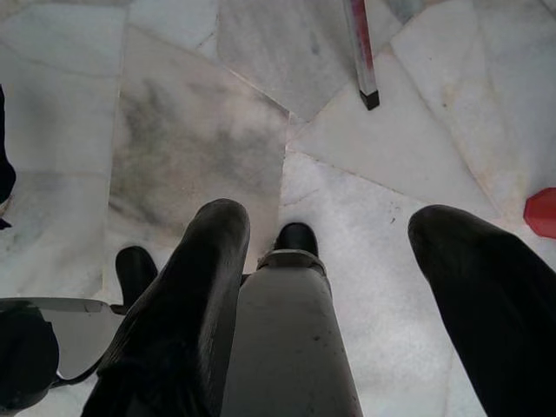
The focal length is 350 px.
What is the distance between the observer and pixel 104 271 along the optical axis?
25.77 inches

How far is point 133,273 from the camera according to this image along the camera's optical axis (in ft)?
2.045

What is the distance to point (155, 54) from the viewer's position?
2.079ft

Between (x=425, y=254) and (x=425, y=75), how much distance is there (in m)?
0.595

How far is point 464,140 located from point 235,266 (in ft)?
2.038

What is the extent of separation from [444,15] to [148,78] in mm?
526

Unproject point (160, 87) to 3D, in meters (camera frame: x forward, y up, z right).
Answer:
(0.635, 0.209, -0.210)

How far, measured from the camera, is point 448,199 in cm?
60.2

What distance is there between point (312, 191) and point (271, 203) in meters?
0.075

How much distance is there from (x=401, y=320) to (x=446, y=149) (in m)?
0.306

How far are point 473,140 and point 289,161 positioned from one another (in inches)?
12.47

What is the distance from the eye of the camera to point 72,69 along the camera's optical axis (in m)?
0.647

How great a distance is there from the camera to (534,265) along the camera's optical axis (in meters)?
0.067

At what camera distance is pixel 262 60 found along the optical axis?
617 mm

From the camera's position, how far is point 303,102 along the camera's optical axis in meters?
0.614

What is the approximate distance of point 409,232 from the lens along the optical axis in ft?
0.346

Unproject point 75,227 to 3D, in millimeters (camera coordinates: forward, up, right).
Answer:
(656, -46, -377)

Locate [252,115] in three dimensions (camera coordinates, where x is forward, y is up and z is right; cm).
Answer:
(62.2, 15.5, -4.3)
